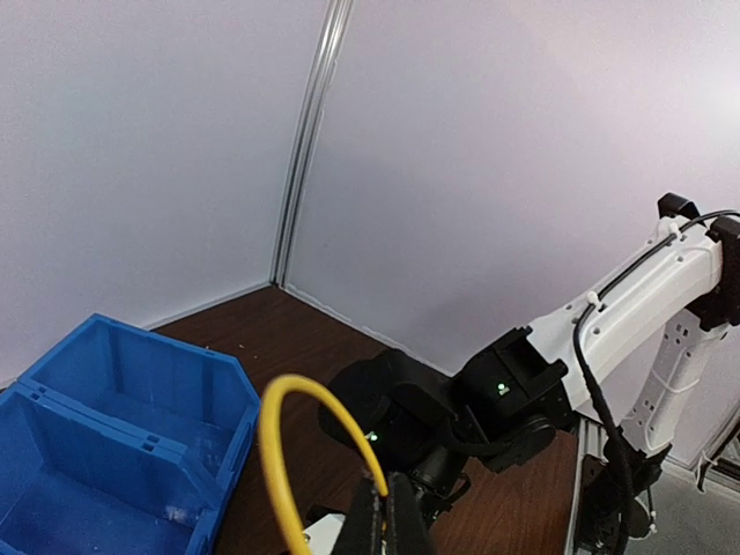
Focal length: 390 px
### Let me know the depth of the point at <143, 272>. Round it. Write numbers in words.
fifty-seven centimetres

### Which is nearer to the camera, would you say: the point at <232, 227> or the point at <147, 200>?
the point at <147, 200>

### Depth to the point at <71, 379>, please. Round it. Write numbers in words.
thirty-four centimetres

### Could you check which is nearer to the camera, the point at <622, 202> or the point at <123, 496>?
the point at <123, 496>

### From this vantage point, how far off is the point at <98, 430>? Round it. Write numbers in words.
twenty-six centimetres

